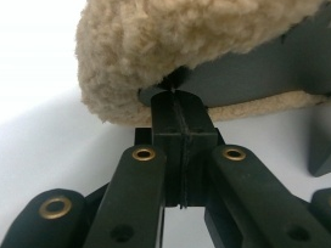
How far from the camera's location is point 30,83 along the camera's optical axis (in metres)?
0.16

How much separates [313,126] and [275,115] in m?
0.03

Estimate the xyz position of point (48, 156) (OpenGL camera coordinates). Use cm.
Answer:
(-6.5, -1.8, -14.2)

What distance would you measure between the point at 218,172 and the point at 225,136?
9.9 cm

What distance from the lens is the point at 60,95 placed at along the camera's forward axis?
0.16 m

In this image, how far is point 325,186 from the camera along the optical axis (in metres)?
0.16

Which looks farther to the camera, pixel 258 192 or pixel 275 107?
pixel 275 107

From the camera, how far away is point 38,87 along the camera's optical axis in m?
0.16

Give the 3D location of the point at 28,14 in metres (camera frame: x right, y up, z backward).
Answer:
(-0.099, 0.079, -0.186)

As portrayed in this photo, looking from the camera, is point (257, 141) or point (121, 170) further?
point (257, 141)

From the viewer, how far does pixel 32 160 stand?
14.0 centimetres

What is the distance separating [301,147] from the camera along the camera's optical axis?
173mm

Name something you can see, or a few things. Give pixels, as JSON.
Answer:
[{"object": "flat dark plate", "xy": [287, 71]}]

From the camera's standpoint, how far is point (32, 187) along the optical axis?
13.3 centimetres

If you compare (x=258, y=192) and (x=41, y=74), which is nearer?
(x=258, y=192)

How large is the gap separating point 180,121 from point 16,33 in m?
0.15

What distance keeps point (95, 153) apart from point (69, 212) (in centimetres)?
9.0

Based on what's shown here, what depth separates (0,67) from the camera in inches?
6.39
